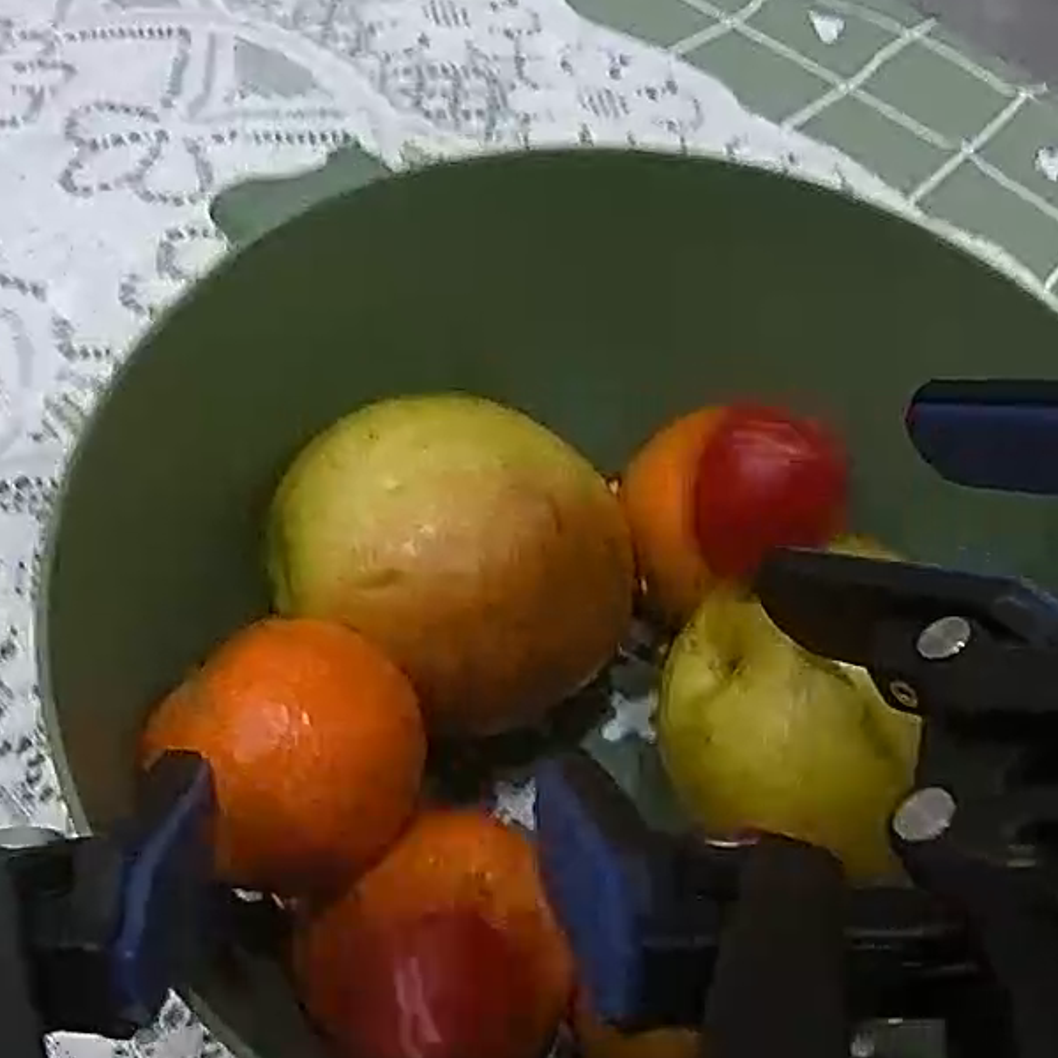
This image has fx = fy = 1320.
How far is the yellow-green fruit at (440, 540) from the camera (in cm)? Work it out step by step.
Real size ~ 6.4 cm
Endpoints: (312, 439), (600, 667)
Apparent size = sqrt((600 - 312)**2 + (667 - 439)**2) = 367 px
Distance from the camera = focal length * real size / apparent size = 1320 * 6.4 / 367 = 23.0 cm
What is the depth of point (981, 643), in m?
0.140
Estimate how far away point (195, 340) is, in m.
0.214
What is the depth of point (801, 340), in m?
0.256
